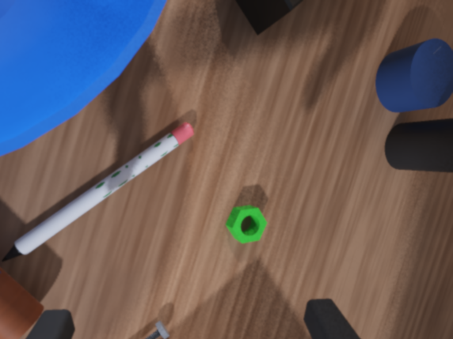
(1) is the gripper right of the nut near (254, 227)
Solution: No
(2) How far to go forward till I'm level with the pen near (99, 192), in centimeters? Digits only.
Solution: 5.4
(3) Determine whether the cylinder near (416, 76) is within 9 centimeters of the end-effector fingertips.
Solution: No
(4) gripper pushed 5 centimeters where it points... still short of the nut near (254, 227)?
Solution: Yes
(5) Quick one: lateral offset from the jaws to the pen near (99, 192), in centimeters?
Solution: 4.3 left
